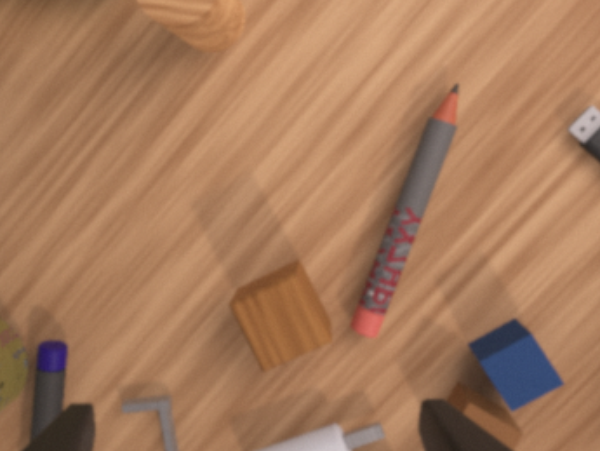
The 3D distance between the marker at x=406, y=216 and the surface at x=108, y=429 comes to 18.3 cm.
The Euclidean distance from the cube at x=515, y=364 to the hex key at x=169, y=446 measures 16.5 cm.
In camera coordinates, the hex key at x=169, y=446 has a depth of 32.5 cm.
